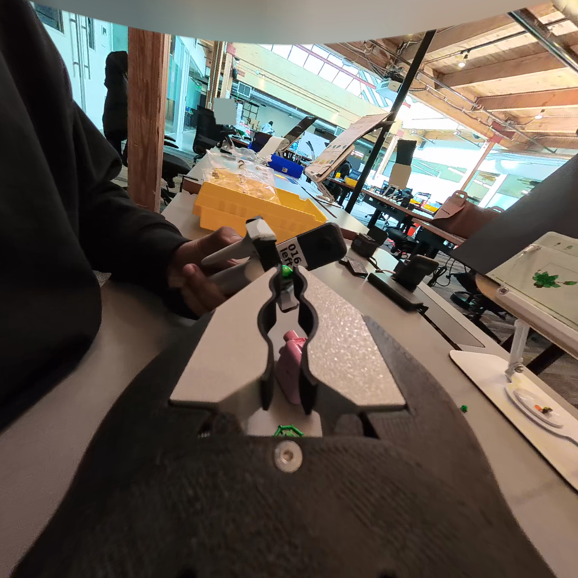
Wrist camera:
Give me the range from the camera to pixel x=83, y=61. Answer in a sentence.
From where the picture was taken, pixel x=83, y=61 is about 341 cm away.
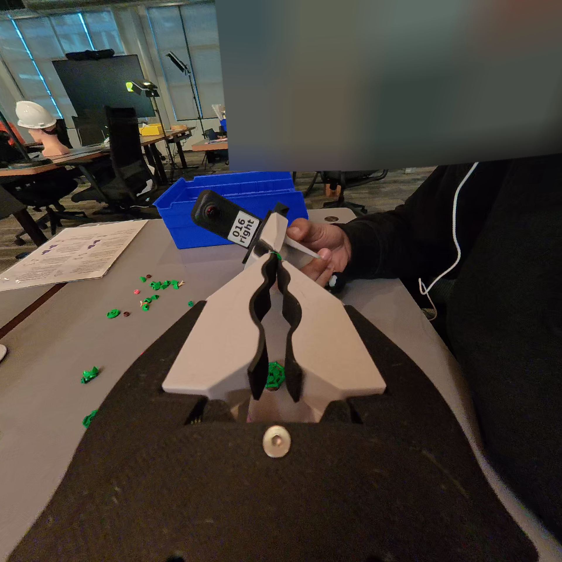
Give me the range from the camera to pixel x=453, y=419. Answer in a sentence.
From where the picture was taken, pixel x=453, y=419 is about 6 cm away.
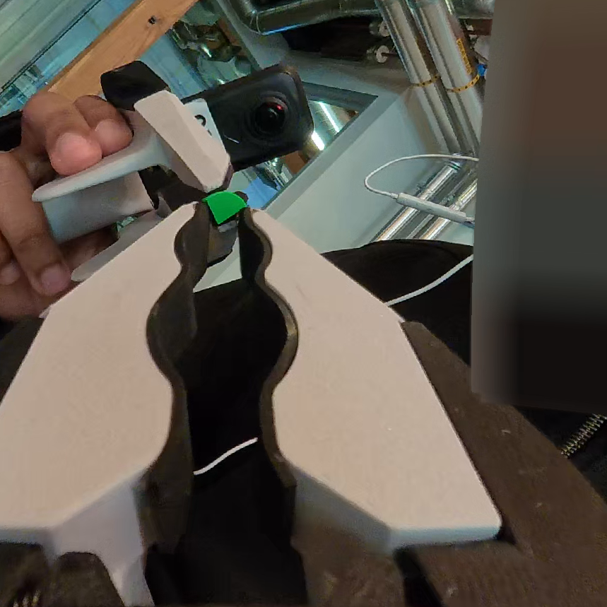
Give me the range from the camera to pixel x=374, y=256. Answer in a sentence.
From where the picture was taken, pixel x=374, y=256 is about 44 cm away.
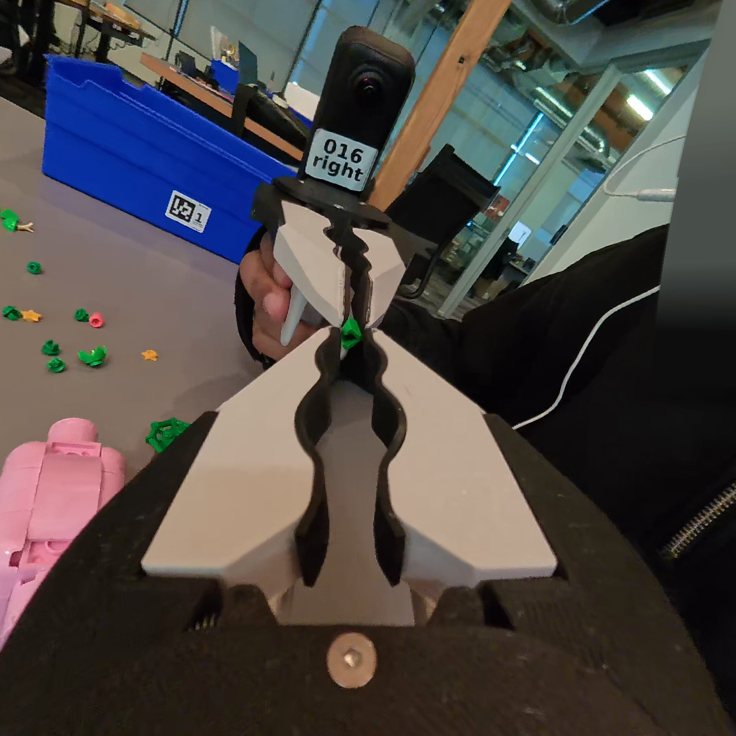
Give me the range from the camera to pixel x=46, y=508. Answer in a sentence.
From where the picture was taken, pixel x=46, y=508 is about 12 cm away.
